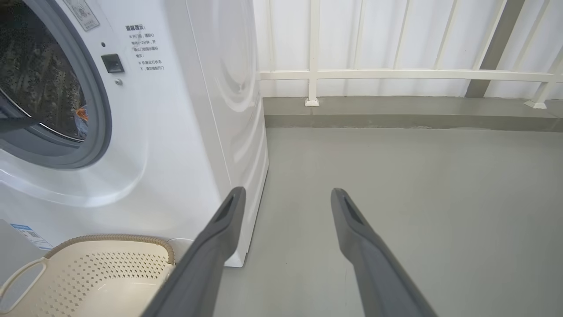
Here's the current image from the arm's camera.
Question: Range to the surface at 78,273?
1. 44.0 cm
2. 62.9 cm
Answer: 1

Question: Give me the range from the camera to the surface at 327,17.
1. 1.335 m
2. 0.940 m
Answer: 2

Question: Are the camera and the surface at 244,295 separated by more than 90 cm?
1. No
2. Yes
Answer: 1

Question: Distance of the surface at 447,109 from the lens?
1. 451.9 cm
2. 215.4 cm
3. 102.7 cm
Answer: 3

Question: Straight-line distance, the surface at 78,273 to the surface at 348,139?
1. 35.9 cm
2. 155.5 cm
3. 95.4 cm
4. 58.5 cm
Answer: 3

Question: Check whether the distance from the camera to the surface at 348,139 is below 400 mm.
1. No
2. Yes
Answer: 1

